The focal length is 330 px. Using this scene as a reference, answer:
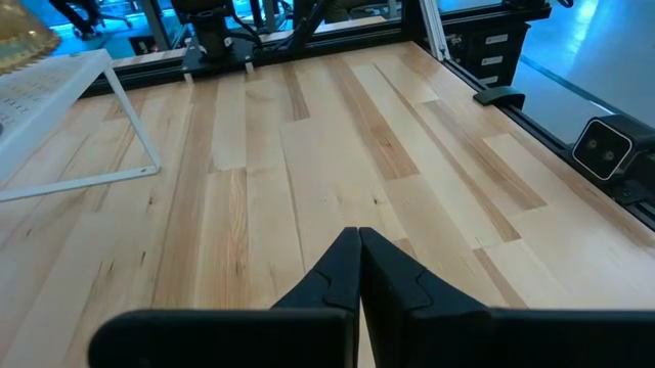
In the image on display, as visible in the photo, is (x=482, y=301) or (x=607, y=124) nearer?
(x=482, y=301)

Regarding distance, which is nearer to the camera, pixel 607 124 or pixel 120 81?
pixel 607 124

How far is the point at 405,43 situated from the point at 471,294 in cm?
55.6

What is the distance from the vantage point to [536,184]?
1.072 feet

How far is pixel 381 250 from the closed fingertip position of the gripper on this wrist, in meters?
0.02

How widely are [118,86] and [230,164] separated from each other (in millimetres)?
140

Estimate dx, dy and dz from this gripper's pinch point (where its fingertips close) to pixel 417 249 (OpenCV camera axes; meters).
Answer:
(0.064, 0.035, 0.173)

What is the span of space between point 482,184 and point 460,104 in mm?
167

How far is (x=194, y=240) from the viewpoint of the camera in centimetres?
31.5

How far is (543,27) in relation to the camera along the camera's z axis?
3096 mm

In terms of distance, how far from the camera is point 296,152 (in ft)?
1.34

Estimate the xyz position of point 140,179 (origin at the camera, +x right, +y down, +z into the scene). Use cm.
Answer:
(-22.9, -0.9, 40.0)

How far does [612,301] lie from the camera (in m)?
0.23

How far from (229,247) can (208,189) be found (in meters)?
0.10

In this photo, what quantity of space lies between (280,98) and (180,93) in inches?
7.79

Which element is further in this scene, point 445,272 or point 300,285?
point 445,272

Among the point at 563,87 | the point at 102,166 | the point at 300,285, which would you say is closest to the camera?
the point at 300,285

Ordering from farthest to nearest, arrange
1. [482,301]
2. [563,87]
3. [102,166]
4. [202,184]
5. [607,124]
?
[563,87] > [102,166] > [202,184] > [607,124] > [482,301]

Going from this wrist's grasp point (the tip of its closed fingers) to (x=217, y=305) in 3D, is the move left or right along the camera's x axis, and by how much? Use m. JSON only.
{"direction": "left", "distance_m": 0.099}

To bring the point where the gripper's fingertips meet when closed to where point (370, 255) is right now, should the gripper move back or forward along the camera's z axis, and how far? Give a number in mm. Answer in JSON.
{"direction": "back", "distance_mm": 25}

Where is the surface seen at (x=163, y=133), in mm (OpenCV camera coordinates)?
(-243, -78, 480)

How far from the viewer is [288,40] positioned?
0.65 m

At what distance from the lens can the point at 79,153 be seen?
0.46 m

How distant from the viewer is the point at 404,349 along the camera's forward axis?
61 mm

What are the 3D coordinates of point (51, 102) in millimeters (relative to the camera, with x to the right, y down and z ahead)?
(-203, -62, 239)

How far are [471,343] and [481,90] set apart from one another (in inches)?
20.18

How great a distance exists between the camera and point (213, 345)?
0.117 ft
